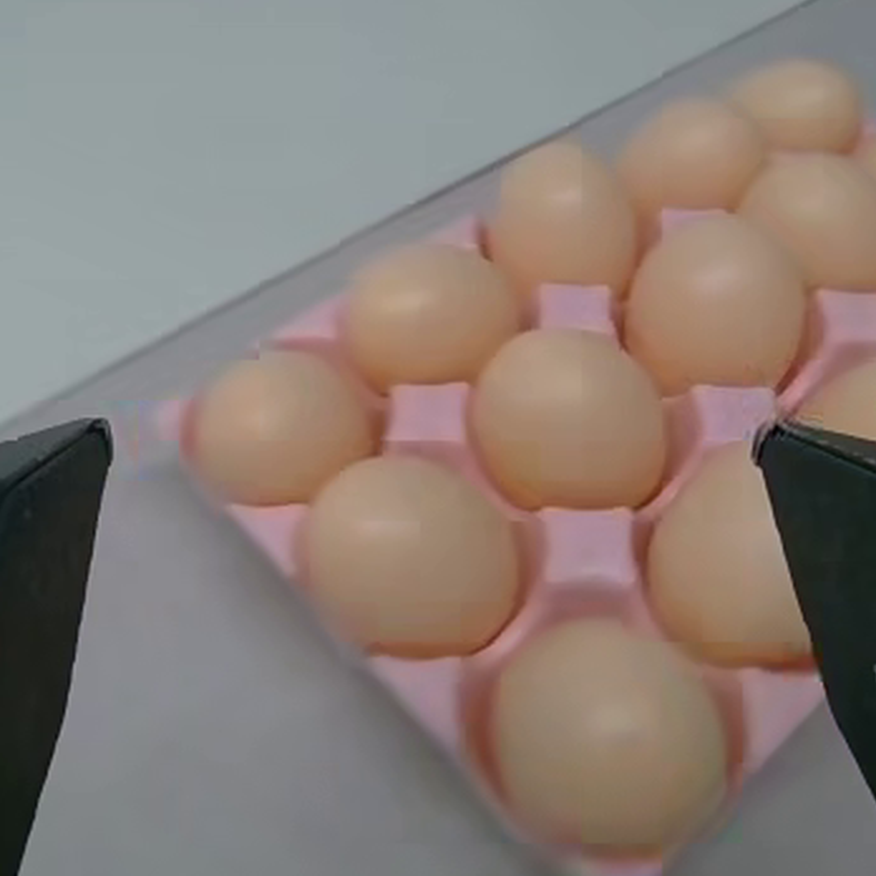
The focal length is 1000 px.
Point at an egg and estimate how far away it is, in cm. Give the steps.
Pixel: (605, 721)
Opposite edges: (492, 737), (726, 737)
Size in pixels = 726 - 492 = 234 px
Physical size ≈ 3.8 cm
Distance = focal length × physical size / size in pixels = 1000 × 3.8 / 234 = 16.2 cm
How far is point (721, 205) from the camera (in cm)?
25.3
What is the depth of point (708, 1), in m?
0.42
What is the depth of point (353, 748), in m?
0.20
